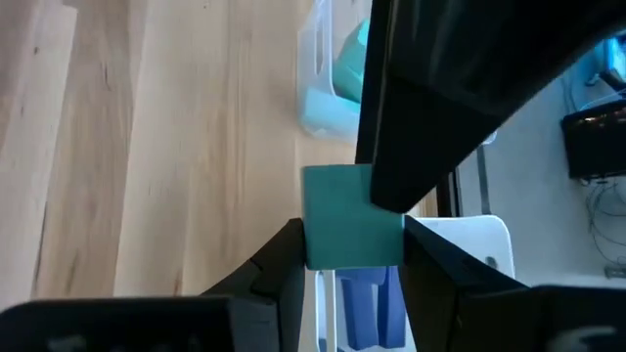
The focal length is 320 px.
Question: To grasp the teal block at x=353, y=231, what opening width is needed, in centimeters? No need to be exact.
Answer: 3

Question: Estimate the distance from the camera to the teal block at x=353, y=231. Use centimeters. No need to be exact.
Answer: 9

